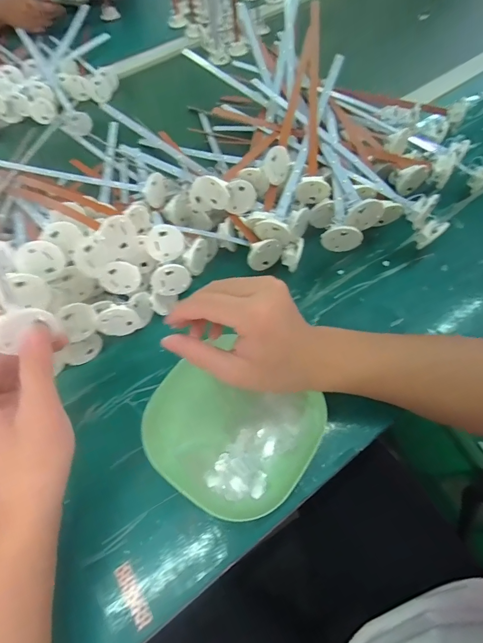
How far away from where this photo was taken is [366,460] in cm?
57.8

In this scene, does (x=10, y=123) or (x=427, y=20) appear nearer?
(x=10, y=123)

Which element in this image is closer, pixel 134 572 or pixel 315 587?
pixel 134 572

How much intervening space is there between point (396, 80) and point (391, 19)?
14.8cm

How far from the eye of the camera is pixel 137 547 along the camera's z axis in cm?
29.2

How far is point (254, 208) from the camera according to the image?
411mm

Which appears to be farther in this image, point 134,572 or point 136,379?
point 136,379

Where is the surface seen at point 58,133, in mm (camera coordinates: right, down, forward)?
(-325, -334, 639)

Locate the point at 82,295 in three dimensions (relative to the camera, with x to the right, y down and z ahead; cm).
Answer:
(-16.3, -2.7, 36.7)

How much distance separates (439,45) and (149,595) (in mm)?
1287

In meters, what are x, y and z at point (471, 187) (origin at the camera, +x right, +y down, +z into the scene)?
(0.280, -0.163, 0.437)

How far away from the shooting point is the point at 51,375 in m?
0.23

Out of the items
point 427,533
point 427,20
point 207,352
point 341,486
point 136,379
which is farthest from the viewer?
point 427,20

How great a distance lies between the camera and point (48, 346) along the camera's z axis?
23.6 centimetres

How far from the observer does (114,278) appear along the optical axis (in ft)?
1.15

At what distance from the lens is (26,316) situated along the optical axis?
0.730 ft

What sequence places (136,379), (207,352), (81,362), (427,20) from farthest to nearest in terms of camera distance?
1. (427,20)
2. (136,379)
3. (81,362)
4. (207,352)

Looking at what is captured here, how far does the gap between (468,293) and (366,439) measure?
0.664 feet

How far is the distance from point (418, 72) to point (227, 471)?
1211mm

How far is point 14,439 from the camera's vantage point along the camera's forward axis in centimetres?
21.3

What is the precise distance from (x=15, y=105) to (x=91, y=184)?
0.928 feet

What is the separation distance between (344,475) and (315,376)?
0.39 m

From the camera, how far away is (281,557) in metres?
0.57
